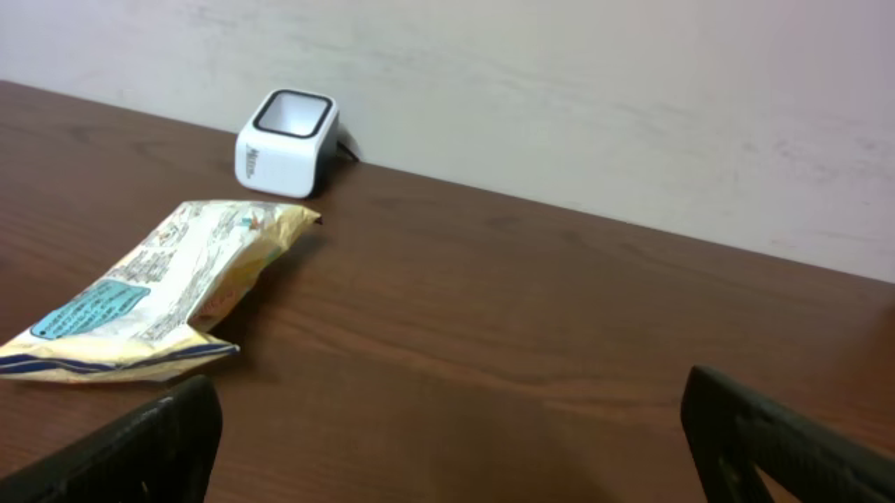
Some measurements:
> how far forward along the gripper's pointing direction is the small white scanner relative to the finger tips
That'd be 41.3 cm.
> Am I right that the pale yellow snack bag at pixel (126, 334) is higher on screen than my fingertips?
Yes.
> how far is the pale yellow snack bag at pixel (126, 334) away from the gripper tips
Around 23.2 cm, I'd say.
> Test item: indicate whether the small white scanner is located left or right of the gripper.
Left!
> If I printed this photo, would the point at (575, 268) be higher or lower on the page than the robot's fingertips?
The point at (575, 268) is higher in the photo.
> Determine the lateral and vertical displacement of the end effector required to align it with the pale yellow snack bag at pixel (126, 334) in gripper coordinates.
Move the gripper 17.5 cm left and 7.4 cm down.
